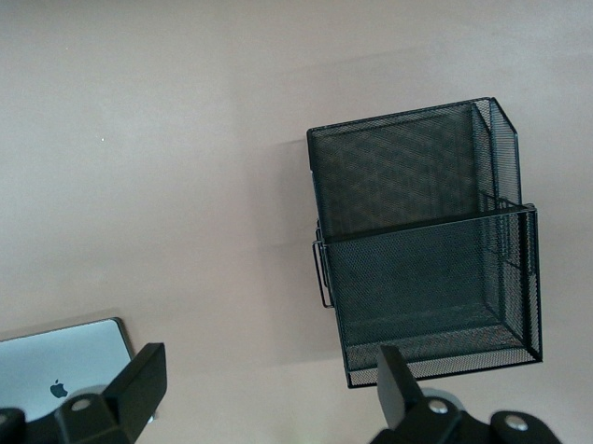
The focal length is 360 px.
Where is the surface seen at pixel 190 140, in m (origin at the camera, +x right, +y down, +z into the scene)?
(-0.163, -0.125, 0.555)

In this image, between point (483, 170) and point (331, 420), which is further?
point (331, 420)

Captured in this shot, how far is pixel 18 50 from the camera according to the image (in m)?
0.538

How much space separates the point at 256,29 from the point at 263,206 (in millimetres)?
259

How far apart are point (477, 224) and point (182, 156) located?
0.471 meters

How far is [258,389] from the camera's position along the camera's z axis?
0.643 metres

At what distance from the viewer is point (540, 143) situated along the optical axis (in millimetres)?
535

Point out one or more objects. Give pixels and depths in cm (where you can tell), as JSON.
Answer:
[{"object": "shut silver laptop", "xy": [59, 367], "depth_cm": 63.7}, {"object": "black mesh rack", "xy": [423, 241]}]

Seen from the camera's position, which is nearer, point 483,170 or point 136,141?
point 483,170

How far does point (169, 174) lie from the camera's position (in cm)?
56.8

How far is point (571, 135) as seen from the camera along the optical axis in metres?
0.531

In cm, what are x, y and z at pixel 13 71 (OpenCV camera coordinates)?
(-42.6, -22.7, 54.4)

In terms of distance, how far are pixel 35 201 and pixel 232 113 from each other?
355 mm

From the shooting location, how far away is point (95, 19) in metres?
0.524

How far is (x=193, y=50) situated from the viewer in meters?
0.527

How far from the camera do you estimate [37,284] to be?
616 mm

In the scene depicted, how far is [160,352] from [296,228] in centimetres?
43.9
